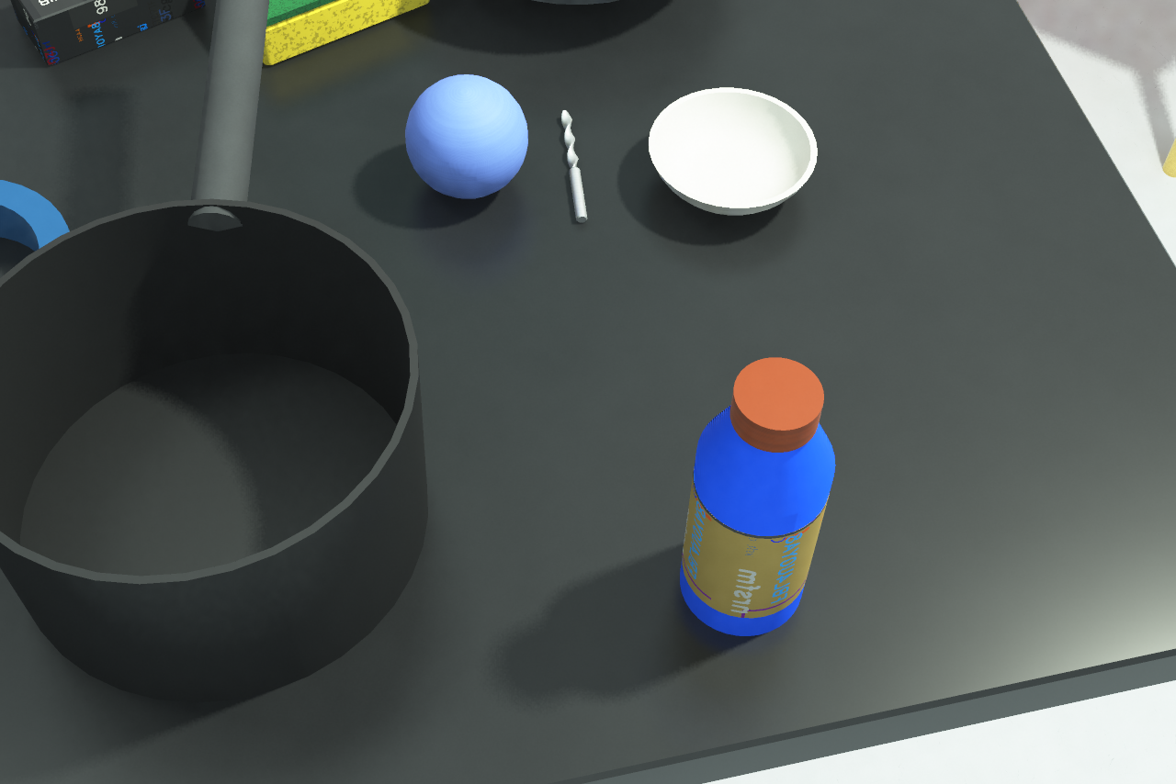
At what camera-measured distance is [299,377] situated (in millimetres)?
666

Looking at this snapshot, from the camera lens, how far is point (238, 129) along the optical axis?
62.0cm

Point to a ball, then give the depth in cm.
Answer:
(466, 136), 69.2 cm

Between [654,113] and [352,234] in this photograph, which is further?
[654,113]

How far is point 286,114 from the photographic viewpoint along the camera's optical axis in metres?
0.77

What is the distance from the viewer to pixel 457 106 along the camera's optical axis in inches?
27.27

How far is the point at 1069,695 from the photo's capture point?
61.1cm

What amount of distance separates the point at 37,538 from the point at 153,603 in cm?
12.7

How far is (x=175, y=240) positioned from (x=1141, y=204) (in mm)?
1666

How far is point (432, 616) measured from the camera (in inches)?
23.80

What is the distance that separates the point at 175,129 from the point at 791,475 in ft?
1.28

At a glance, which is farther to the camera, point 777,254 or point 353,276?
point 777,254

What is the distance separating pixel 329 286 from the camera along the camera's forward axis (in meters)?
0.62

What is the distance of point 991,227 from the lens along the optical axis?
2.399 ft

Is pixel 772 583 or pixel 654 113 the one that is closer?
pixel 772 583

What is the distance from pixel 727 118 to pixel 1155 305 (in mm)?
217

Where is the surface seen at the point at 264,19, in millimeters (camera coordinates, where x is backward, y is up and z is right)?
(-652, 156, -136)

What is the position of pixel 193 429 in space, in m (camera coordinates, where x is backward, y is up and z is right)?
(-0.650, -0.016, -0.165)
